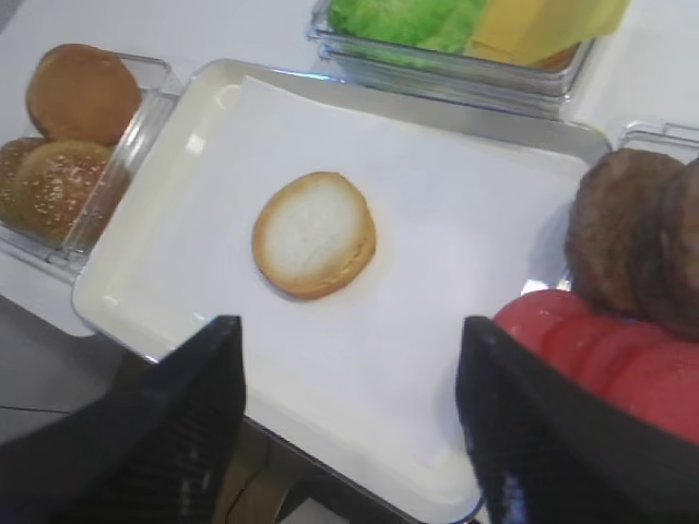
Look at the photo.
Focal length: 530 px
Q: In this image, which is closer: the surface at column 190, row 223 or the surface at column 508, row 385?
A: The surface at column 508, row 385.
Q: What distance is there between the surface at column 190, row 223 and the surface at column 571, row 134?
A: Approximately 308 mm.
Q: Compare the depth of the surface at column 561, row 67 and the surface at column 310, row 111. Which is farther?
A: The surface at column 310, row 111.
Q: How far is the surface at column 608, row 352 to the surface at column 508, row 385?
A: Approximately 192 mm.
